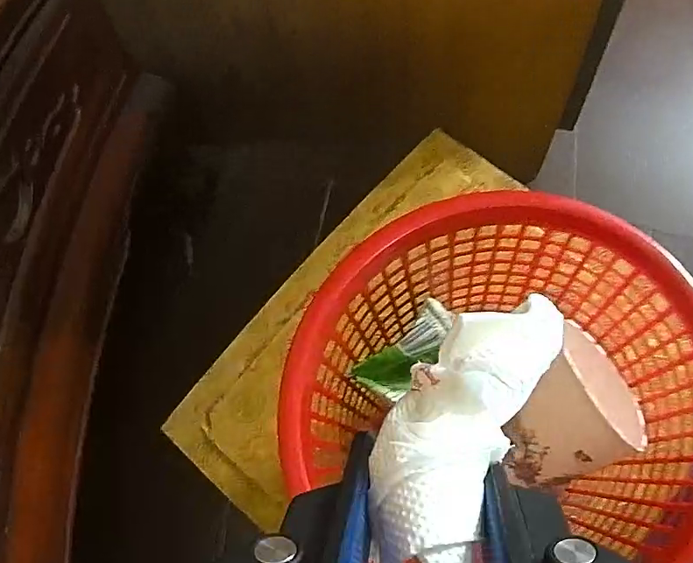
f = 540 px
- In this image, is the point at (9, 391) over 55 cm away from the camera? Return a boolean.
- False
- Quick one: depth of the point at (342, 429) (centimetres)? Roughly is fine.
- 28 cm
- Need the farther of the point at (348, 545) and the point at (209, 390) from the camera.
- The point at (209, 390)
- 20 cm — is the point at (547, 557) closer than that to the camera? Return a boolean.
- True
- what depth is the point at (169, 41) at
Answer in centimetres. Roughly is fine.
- 51 cm
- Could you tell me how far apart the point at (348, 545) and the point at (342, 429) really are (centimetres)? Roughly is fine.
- 20 cm
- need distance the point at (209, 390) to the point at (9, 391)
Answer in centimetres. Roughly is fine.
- 16 cm
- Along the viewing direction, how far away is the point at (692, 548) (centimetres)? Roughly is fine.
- 18 cm
